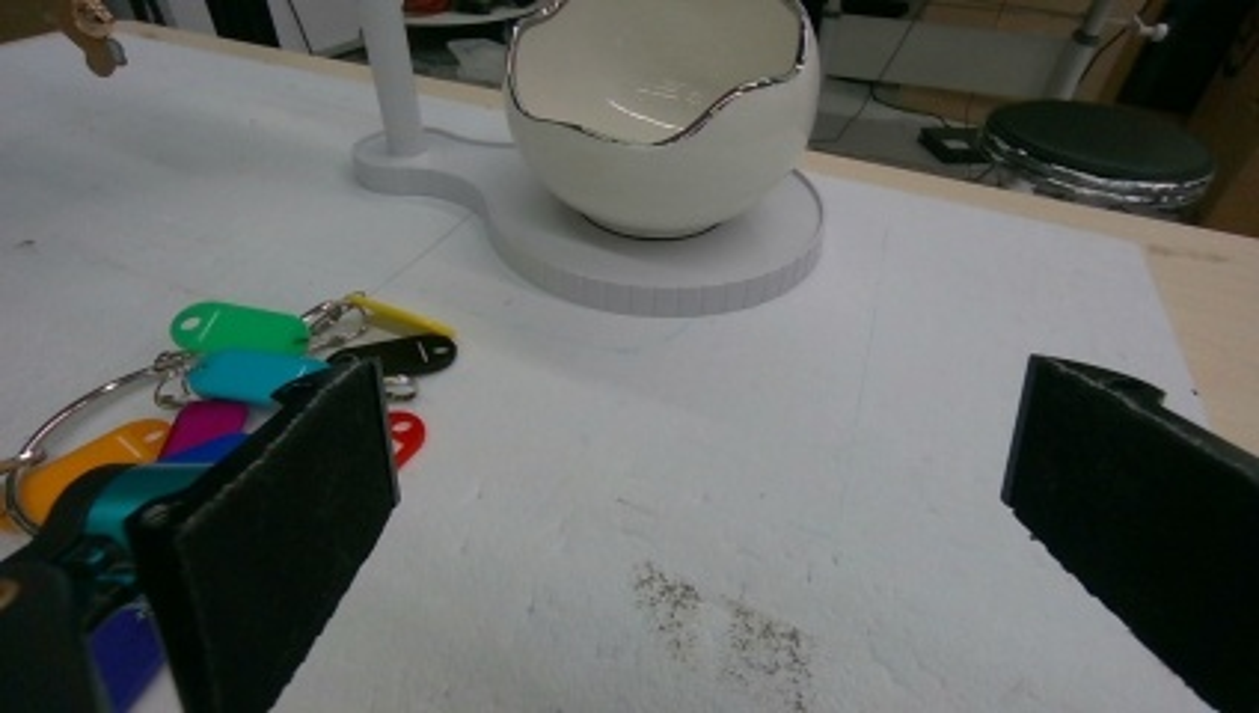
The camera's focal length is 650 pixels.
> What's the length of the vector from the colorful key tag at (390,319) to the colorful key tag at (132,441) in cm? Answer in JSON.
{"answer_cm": 9.0}
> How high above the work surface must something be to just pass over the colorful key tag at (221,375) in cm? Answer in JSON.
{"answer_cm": 1.6}
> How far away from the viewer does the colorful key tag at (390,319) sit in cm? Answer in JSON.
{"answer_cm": 25.1}
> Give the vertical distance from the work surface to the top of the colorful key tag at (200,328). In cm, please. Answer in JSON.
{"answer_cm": 1.8}
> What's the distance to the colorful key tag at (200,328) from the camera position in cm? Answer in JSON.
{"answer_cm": 22.8}
